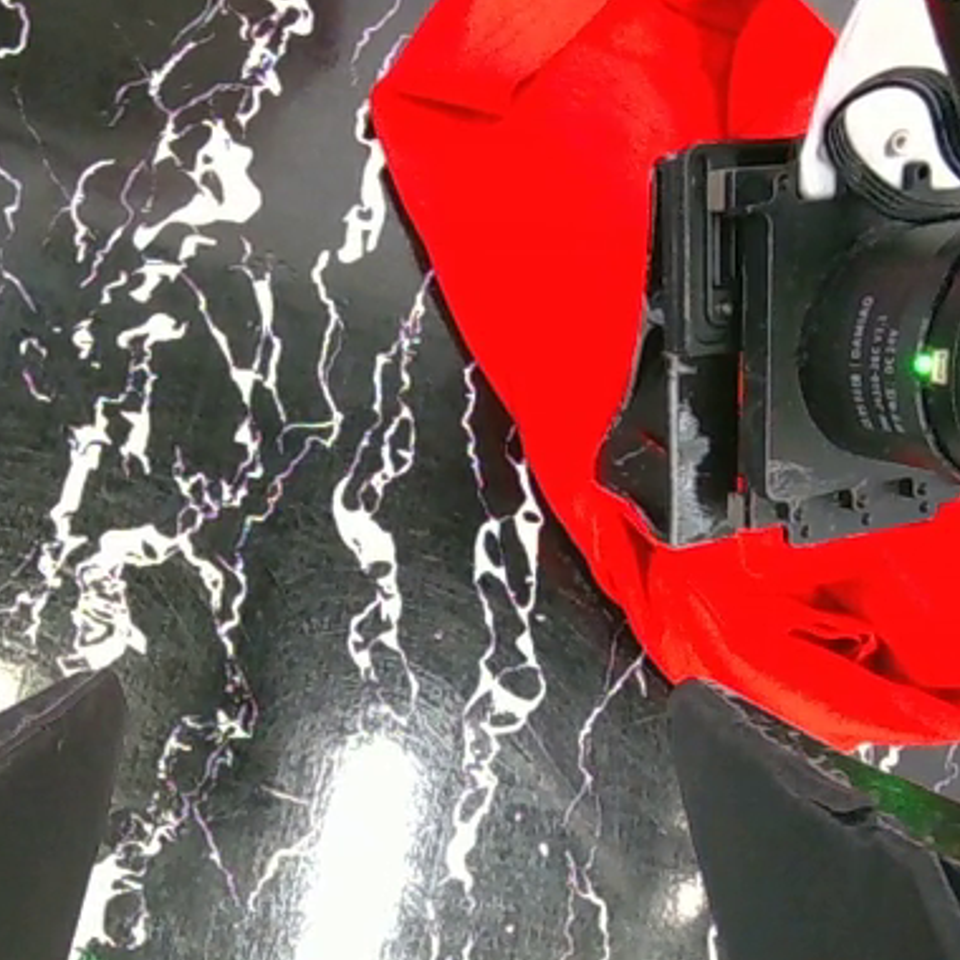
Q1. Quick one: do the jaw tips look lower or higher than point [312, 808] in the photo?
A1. higher

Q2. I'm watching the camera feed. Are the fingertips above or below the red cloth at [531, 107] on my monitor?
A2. below

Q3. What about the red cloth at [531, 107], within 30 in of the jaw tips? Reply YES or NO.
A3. YES

